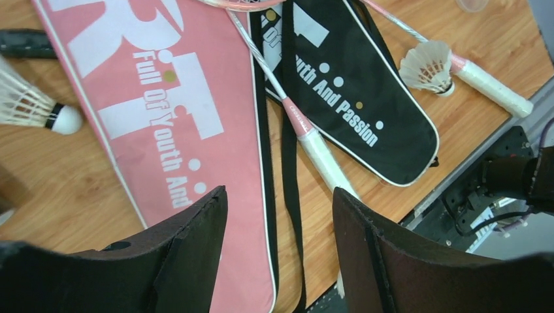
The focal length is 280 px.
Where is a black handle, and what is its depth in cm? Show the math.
Pixel: (25, 44)
Edge pixels: (28, 57), (29, 29)
Size in the image = √((29 - 28)² + (57 - 29)²) = 28 px
True size ≈ 2.4 cm
Distance = focal length × true size / size in the image = 280 × 2.4 / 28 = 24.0 cm
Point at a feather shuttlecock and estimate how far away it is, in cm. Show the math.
Pixel: (426, 64)
Edge pixels: (423, 42), (427, 89)
Size in the image = √((427 - 423)² + (89 - 42)²) = 47 px
True size ≈ 6.2 cm
Distance = focal length × true size / size in the image = 280 × 6.2 / 47 = 36.9 cm
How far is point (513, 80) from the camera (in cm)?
47.0
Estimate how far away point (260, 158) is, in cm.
31.1
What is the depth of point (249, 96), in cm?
30.3
